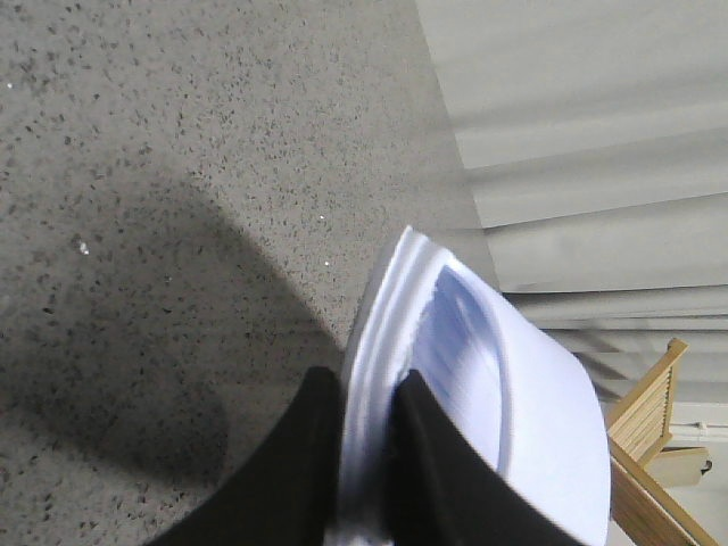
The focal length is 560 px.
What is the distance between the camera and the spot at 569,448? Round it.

15 cm

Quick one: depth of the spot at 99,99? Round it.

18 cm

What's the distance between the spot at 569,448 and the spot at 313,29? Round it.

27 cm

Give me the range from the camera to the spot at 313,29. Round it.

33 cm

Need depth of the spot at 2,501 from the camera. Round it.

15 cm

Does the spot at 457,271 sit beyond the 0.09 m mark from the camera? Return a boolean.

True

